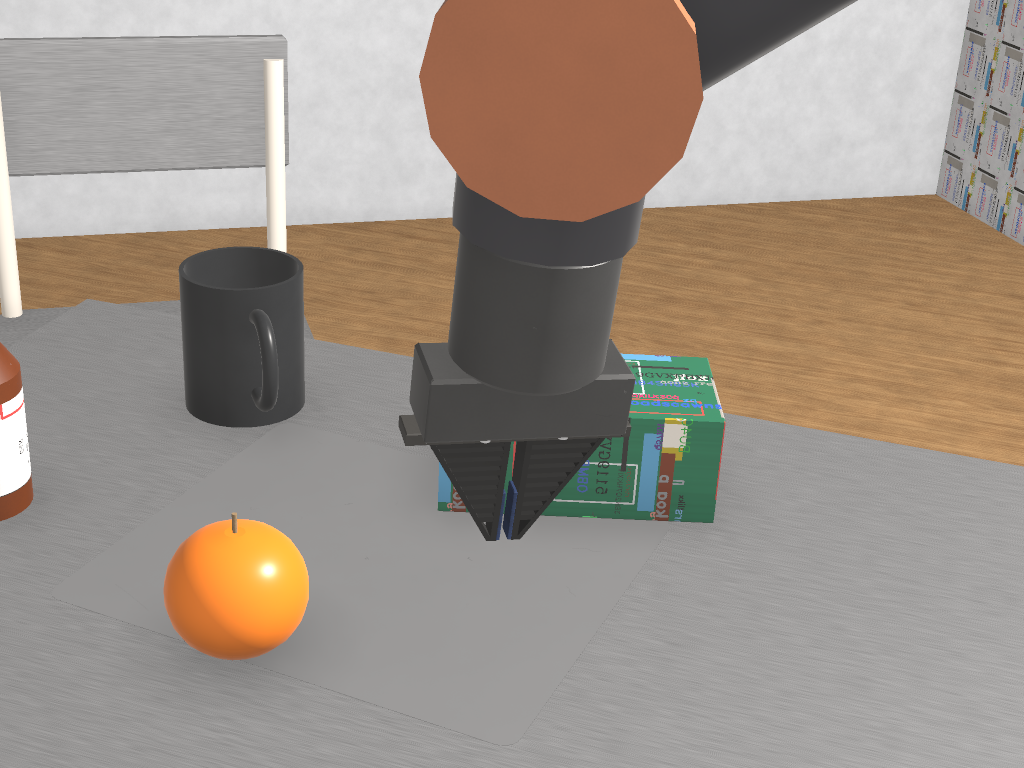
Tell me the distance from the viewpoint to the mug near 243,335. Measure in meters. Tell me briefly.
Looks like 0.9 m.

Answer this for the image: the surface at 259,72 closer to the camera than the surface at 533,507?
no

Is the surface at 327,334 located more distant from the camera compared to the surface at 690,516?
yes

Give me the range from the camera to the surface at 407,259. Measure in meters. Tell me briefly.
I'd say 3.7 m.

Which is farther from the spot the photo was taken from, the surface at 348,311 or the surface at 486,494? Tell me briefly.
Probably the surface at 348,311.

Measure the mug near 243,335 to the surface at 407,259, straight line. Measure in meters. Tell me briefly.
About 2.8 m apart.

